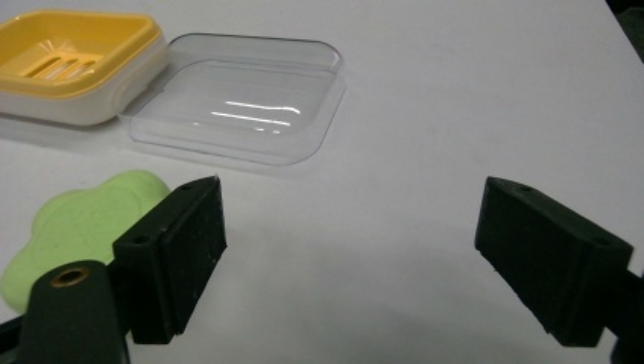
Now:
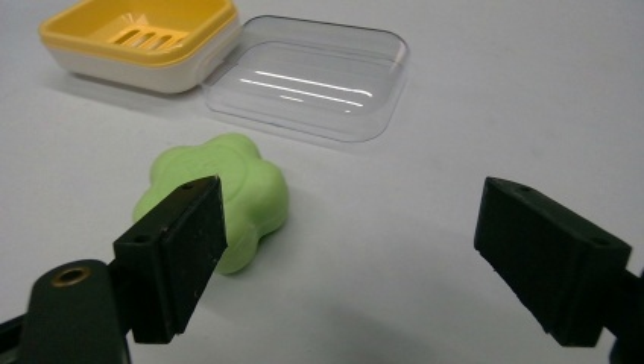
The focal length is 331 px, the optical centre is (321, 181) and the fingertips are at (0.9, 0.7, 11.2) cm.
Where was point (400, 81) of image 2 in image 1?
[333, 93]
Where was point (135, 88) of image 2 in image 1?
[52, 122]
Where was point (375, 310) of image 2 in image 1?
out of view
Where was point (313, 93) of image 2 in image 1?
[241, 115]
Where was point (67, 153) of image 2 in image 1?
out of view
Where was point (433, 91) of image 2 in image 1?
[370, 101]
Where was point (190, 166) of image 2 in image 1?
[76, 215]
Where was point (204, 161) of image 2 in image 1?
[92, 208]
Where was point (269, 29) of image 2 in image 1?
[199, 48]
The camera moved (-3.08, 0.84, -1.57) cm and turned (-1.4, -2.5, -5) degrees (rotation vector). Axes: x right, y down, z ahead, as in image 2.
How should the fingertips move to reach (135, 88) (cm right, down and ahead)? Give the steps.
Same point in image 1: (52, 122)
Lens distortion: small
With the camera's turn undone = (52, 122) rotated by (1.4, 2.5, 5) degrees = (80, 94)
Shift in x = 80 - 135 = -55 px
Pixels from centre = 80 - 321 = -241 px
Depth = (focal length · move right - pixels from centre · move ahead) / shift = (331 · (-3.08) - (-241) · (-1.57)) / (-55) = (-1019.48 - 378.37) / (-55) = -1397.85 / (-55) = 25.4 cm
Right of the camera = (x - centre x) · depth / focal length = (135 - 321) · 25.4 / 331 = -14.3 cm
Down from the camera = (y - centre y) · depth / focal length = (88 - 181) · 25.4 / 331 = -7.1 cm
From the fingertips = (right, down, depth) - fingertips = (-14.3, -7.1, 25.4) - (0.9, 0.7, 11.2) = (-15.2, -7.8, 14.2) cm
If I closed now, would that point be between the fingertips? no
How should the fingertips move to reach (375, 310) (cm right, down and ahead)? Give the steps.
Same point in image 1: out of view, so can't triangulate
Depth by eye ≈ 13.5 cm
Right of the camera = (x - centre x) · depth / focal length = (375 - 321) · 13.5 / 331 = 2.2 cm
Down from the camera = (y - centre y) · depth / focal length = (310 - 181) · 13.5 / 331 = 5.3 cm
From the fingertips = (right, down, depth) - fingertips = (2.2, 5.3, 13.5) - (0.9, 0.7, 11.2) = (1.3, 4.6, 2.3) cm
If I closed now, would that point be between the fingertips? no
